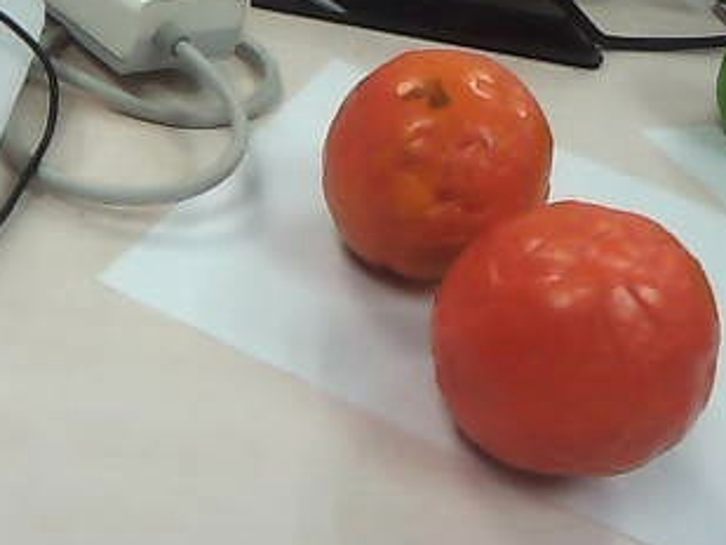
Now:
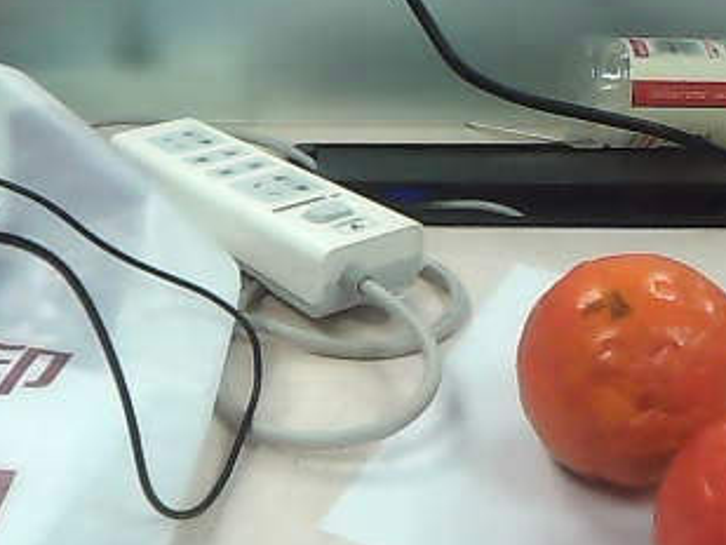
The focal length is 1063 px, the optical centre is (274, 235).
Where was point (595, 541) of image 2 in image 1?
[372, 324]
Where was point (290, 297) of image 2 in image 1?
[96, 46]
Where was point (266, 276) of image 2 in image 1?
[73, 20]
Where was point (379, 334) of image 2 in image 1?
[186, 103]
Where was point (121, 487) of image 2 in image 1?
out of view
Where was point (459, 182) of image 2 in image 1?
out of view
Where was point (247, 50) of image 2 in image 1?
out of view
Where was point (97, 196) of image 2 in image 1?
out of view
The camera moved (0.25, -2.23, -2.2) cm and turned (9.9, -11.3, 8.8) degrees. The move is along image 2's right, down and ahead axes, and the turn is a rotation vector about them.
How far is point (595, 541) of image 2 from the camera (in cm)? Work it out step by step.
In image 1: (372, 324)
Lens distortion: small
Without the rotation = (372, 324) rotated by (-9.9, 11.3, -8.8) degrees = (625, 487)
Disparity in y = 487 - 541 = -54 px
Pixels from centre = 487 - 235 = 252 px
Depth = (focal length × move down - pixels from centre × move ahead) / disparity = (1063 × (-2.23) - 252 × (-2.2)) / (-54) = (-2370.49 - (-554.4)) / (-54) = -1816.09 / (-54) = 33.6 cm
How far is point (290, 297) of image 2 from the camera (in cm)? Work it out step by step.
In image 1: (96, 46)
Lens distortion: small
Without the rotation = (96, 46) rotated by (-9.9, 11.3, -8.8) degrees = (296, 246)
Disparity in y = 246 - 297 = -51 px
Pixels from centre = 246 - 235 = 11 px
Depth = (focal length × move down - pixels from centre × move ahead) / disparity = (1063 × (-2.23) - 11 × (-2.2)) / (-51) = (-2370.49 - (-24.2)) / (-51) = -2346.29 / (-51) = 46.0 cm
